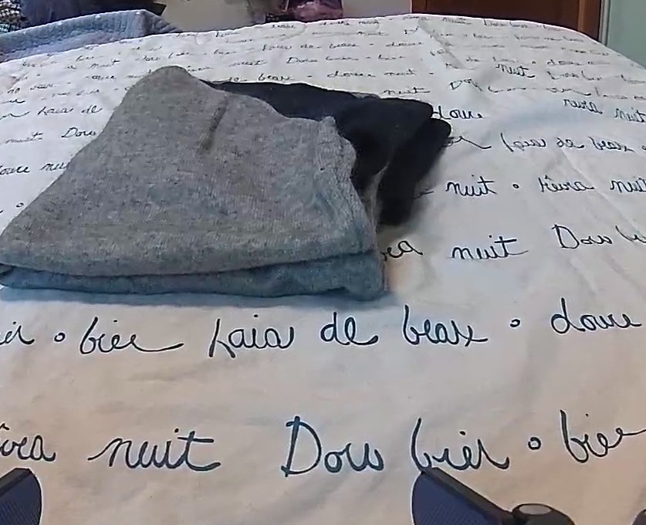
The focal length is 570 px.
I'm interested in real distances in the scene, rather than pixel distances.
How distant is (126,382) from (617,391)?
0.655ft

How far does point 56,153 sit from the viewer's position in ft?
1.426

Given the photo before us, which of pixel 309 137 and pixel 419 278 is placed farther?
pixel 309 137

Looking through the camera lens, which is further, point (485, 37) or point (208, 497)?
point (485, 37)

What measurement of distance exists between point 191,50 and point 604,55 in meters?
0.554

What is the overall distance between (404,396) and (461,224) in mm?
139

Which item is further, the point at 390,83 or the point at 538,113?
the point at 390,83

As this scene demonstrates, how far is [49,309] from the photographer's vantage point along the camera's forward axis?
0.260 m

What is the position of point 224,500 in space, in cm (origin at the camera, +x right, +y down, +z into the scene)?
(-3.0, 7.5, 17.1)

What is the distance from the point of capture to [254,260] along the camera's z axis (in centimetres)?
25.4

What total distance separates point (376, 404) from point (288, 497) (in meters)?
0.051

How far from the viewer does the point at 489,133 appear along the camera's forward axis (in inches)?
16.91

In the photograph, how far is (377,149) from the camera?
0.290m

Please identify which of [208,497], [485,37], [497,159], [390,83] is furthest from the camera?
[485,37]

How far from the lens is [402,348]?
23.2 centimetres

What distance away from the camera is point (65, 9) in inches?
64.65

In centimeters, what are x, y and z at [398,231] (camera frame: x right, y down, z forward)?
(4.1, -1.7, 30.9)

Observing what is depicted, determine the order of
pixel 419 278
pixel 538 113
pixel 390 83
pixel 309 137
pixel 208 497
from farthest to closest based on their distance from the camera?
pixel 390 83 → pixel 538 113 → pixel 309 137 → pixel 419 278 → pixel 208 497

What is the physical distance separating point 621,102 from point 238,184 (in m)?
0.426

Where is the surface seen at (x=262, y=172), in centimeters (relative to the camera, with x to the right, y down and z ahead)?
(-3.2, -5.0, 31.8)

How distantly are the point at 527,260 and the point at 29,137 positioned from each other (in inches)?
16.85

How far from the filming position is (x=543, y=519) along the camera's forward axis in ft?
0.278

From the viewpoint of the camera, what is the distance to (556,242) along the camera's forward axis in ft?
0.998
